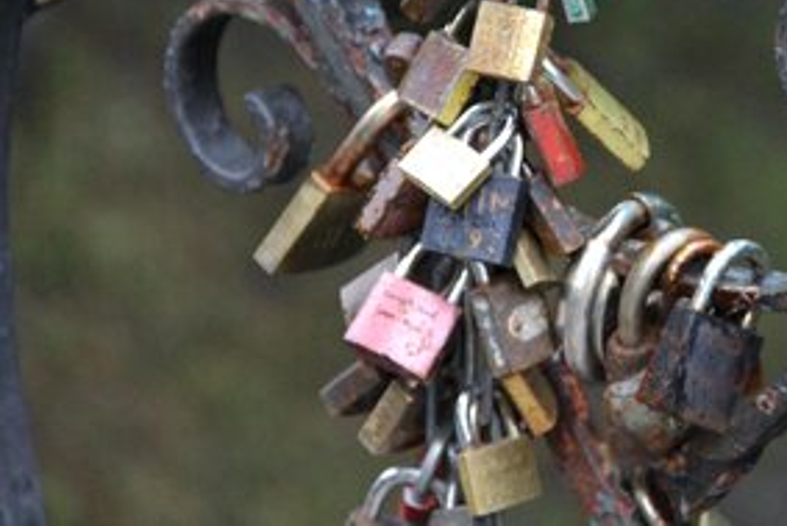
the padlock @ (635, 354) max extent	0.08 m
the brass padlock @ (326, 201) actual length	0.08 m
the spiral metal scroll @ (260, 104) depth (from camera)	1.32 m
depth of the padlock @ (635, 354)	1.19 m
